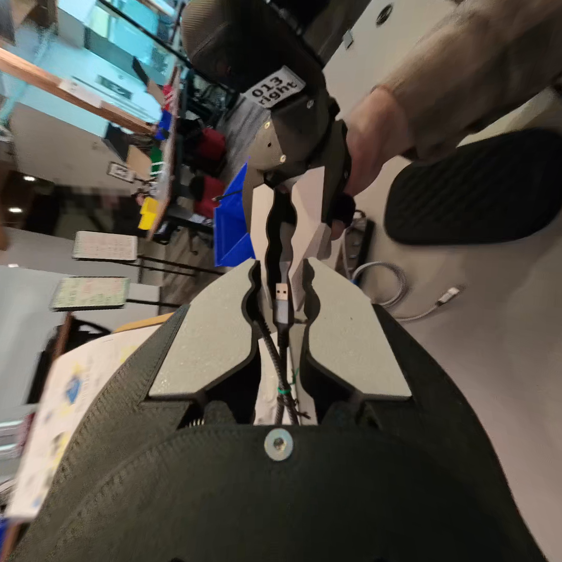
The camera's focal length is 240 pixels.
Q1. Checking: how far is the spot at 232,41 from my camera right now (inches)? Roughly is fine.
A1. Depth: 5 inches.

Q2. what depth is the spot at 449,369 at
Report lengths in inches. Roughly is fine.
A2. The depth is 11 inches.

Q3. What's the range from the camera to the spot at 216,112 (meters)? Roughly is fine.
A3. Depth: 3.56 meters.

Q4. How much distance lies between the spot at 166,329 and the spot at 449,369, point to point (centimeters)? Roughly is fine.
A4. roughly 34 centimeters

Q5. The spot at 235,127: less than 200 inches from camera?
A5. yep

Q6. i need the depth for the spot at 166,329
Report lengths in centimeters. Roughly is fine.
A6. Its depth is about 8 centimeters.

